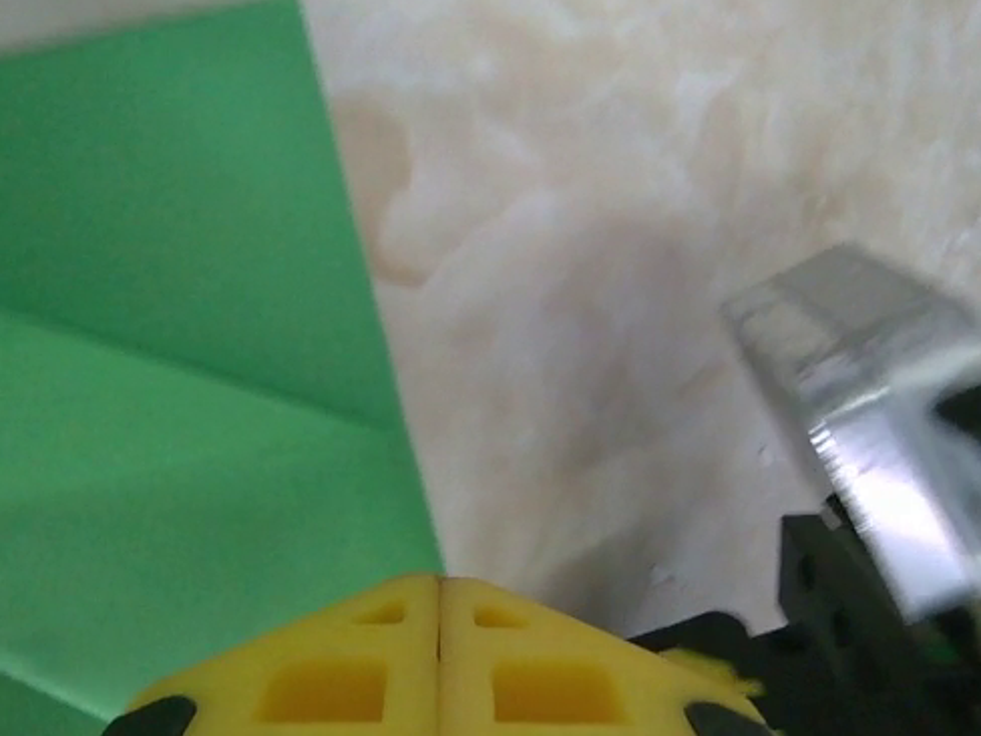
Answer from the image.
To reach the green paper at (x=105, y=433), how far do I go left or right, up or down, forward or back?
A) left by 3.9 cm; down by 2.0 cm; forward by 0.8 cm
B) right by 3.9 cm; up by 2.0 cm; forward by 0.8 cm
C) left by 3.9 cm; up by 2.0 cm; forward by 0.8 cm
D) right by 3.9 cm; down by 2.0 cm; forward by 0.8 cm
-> C) left by 3.9 cm; up by 2.0 cm; forward by 0.8 cm
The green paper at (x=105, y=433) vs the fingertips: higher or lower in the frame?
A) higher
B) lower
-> A) higher
